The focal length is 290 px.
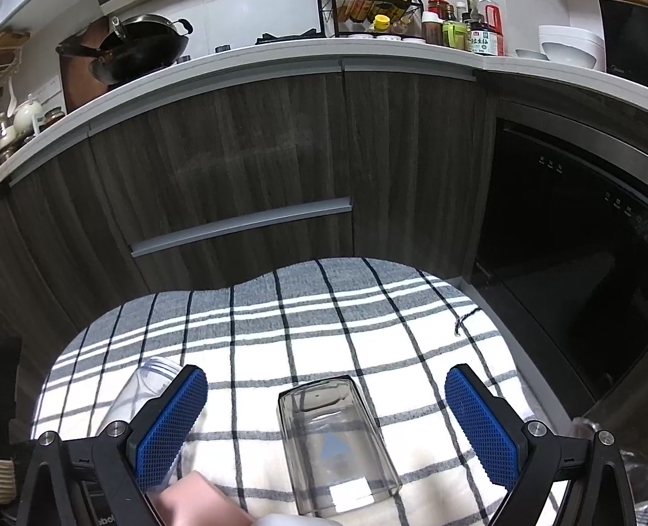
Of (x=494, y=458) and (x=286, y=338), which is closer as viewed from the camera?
(x=494, y=458)

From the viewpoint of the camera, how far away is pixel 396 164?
0.68 m

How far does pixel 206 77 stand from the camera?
0.48m

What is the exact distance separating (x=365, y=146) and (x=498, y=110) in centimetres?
38.0

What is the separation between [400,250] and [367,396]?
64.4 centimetres

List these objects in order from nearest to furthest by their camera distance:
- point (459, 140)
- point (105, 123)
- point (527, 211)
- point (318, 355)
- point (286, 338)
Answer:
1. point (318, 355)
2. point (286, 338)
3. point (105, 123)
4. point (527, 211)
5. point (459, 140)

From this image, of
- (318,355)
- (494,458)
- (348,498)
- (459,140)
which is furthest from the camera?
(459,140)

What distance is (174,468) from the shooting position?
0.18 metres

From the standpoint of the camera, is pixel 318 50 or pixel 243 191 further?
pixel 243 191

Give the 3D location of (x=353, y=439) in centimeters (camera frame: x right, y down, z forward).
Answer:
(1.8, 11.0, 15.6)

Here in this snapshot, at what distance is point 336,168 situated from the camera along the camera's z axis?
0.66m

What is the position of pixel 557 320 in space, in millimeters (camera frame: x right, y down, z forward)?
(571, 128, 529)

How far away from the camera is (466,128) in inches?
25.41

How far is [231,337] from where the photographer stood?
306 mm

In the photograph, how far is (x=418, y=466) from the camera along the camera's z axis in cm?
17.5

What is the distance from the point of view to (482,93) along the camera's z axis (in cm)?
59.0

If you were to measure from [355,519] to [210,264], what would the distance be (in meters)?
0.69

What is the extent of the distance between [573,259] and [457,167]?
1.288 feet

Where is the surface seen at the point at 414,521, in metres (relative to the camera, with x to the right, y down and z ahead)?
(0.065, 0.184, 0.137)

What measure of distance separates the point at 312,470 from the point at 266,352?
0.16m

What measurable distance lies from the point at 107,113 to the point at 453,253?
1.04 meters

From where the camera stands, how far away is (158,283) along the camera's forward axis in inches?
28.32

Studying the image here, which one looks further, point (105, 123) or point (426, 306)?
point (105, 123)
